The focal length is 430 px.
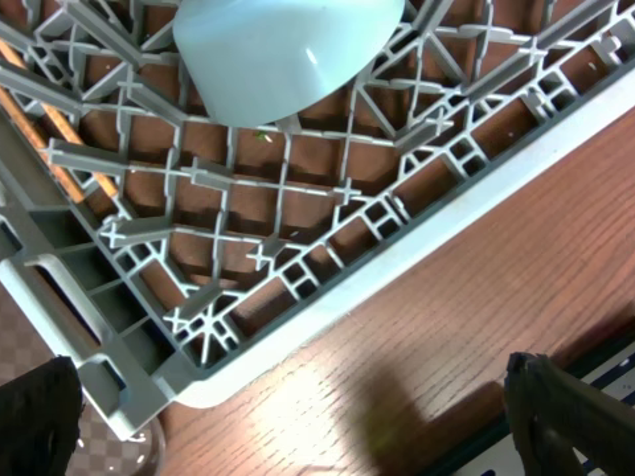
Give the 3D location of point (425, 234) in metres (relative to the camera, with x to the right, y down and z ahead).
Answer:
(0.065, -0.002, 0.270)

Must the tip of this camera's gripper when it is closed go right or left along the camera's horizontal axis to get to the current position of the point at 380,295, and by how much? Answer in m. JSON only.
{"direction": "right", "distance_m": 0.051}

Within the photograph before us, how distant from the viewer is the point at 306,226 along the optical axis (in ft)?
0.965

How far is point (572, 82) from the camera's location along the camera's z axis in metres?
0.282

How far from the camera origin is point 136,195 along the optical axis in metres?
0.292

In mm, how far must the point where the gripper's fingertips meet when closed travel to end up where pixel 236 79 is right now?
150

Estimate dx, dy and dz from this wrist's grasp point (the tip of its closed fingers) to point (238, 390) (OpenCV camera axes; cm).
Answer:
(-4.9, 7.6, 21.3)

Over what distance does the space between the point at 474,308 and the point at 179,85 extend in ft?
0.830

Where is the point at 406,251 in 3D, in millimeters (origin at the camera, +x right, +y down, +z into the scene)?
(54, 9, 271)

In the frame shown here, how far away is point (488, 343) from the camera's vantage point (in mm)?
305

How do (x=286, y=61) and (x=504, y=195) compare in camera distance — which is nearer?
(x=286, y=61)

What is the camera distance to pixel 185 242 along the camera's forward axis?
29.5 centimetres

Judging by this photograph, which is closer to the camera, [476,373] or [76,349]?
[76,349]

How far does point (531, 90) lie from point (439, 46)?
6.4 cm

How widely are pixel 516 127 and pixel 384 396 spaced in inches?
7.94

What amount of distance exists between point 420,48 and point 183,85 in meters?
0.154

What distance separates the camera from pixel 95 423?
30.7 cm

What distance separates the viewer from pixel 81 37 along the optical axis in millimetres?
271

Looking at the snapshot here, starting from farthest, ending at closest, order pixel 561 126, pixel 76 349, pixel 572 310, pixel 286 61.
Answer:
pixel 572 310, pixel 561 126, pixel 76 349, pixel 286 61

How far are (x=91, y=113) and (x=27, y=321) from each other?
0.162m

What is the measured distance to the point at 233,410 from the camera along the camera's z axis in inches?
12.13

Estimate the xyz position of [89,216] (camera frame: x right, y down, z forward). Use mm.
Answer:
(-159, -15, 286)

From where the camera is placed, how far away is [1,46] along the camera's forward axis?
10.59 inches

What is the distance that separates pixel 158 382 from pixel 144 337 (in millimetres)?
37

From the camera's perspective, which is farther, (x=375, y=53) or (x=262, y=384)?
(x=262, y=384)

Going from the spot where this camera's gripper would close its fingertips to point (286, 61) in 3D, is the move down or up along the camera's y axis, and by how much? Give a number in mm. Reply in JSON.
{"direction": "up", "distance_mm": 111}

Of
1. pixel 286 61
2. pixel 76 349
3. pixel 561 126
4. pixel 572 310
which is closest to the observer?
pixel 286 61
